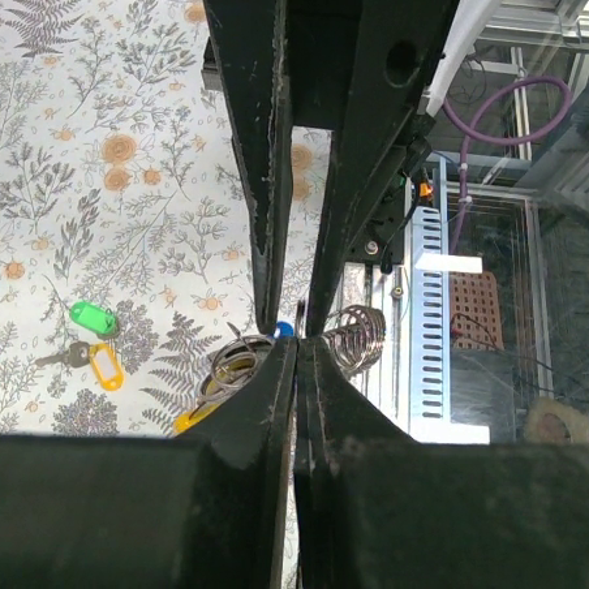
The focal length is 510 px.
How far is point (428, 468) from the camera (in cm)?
3.2
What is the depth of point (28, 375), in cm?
48.3
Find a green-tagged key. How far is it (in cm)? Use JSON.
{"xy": [85, 314], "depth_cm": 50.3}
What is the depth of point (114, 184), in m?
0.561
